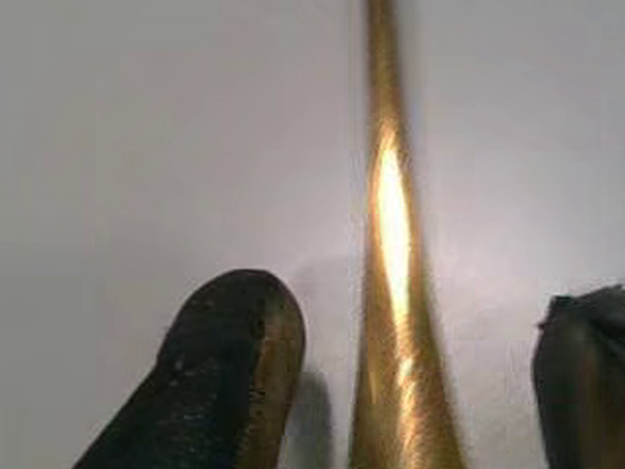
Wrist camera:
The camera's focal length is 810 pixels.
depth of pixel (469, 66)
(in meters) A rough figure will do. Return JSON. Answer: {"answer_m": 0.13}
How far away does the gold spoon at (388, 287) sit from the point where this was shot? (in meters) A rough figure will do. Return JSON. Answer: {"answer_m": 0.12}
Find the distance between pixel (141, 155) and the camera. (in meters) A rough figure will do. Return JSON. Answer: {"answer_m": 0.14}
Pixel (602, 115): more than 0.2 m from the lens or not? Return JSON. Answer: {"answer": false}
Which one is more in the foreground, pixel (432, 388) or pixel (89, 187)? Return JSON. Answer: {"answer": "pixel (432, 388)"}
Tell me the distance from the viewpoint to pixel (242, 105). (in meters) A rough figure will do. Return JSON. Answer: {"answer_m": 0.14}
